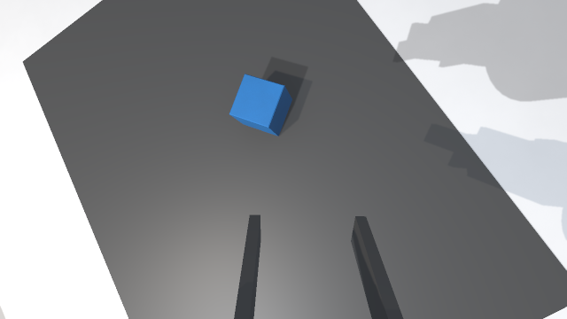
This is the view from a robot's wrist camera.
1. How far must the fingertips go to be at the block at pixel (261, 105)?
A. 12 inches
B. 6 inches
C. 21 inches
B. 6 inches
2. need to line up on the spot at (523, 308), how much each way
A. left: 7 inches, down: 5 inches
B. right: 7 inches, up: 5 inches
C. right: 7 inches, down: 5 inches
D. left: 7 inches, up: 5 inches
C. right: 7 inches, down: 5 inches
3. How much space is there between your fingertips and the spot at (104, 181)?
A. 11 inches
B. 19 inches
A. 11 inches
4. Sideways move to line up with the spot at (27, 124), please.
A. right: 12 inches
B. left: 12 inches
B. left: 12 inches
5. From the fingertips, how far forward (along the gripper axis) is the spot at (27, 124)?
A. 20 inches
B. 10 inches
B. 10 inches
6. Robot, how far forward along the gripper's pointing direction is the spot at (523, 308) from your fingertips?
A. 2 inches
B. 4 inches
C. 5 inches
A. 2 inches
